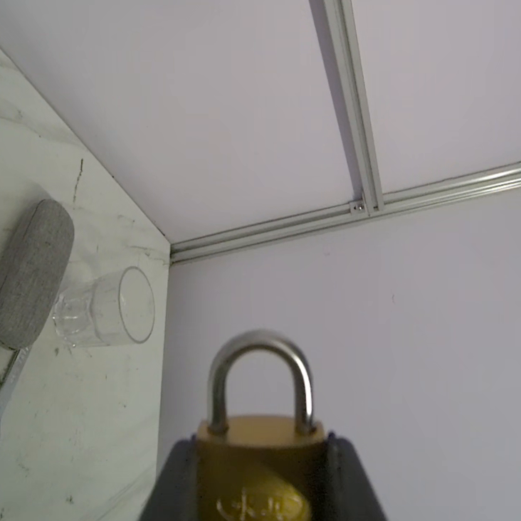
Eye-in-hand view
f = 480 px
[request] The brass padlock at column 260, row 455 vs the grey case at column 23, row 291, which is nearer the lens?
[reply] brass padlock
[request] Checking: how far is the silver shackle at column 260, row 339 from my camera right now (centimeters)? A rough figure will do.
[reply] 9
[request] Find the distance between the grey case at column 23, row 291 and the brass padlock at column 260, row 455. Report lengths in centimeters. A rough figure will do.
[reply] 46
